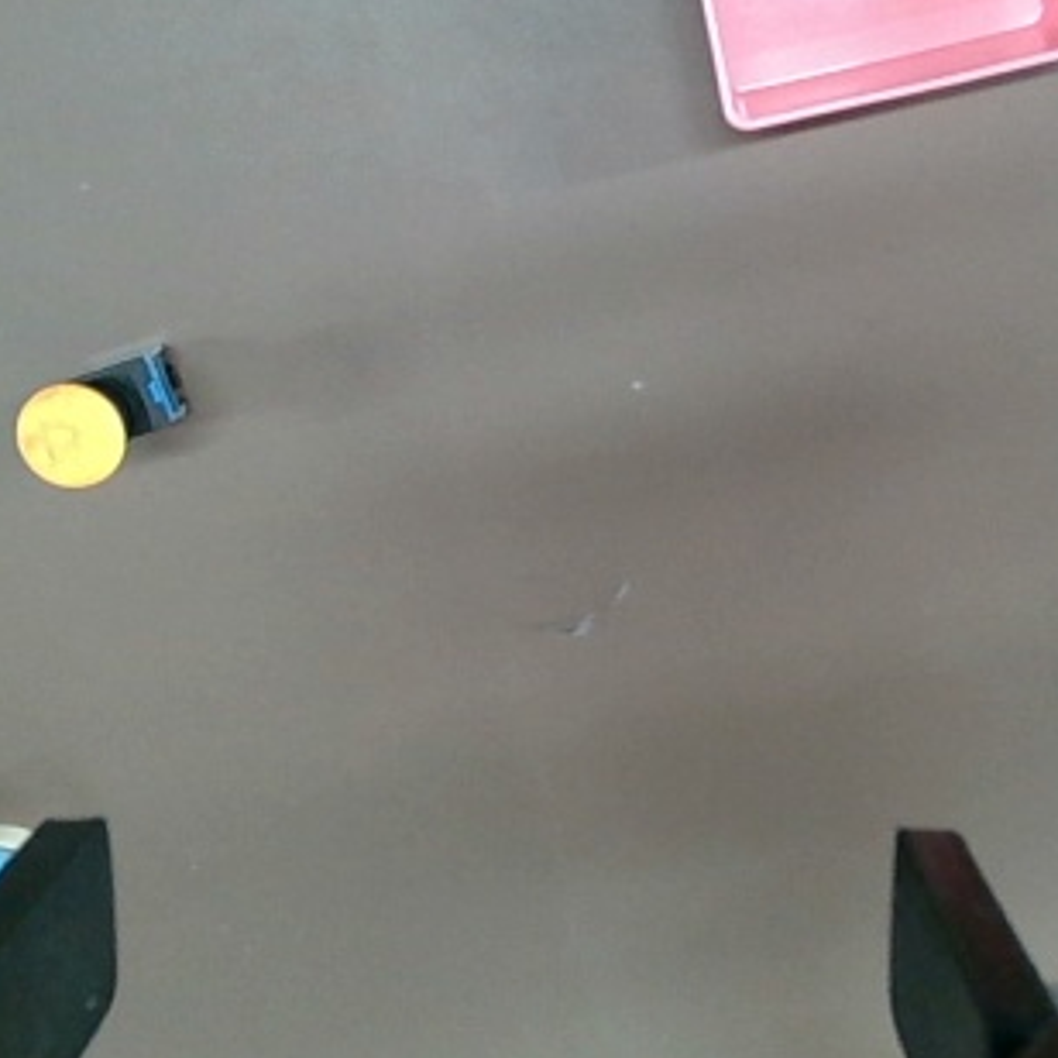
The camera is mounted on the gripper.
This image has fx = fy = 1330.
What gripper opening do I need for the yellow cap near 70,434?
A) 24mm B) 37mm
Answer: B
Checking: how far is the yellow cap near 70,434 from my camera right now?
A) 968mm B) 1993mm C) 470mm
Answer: C
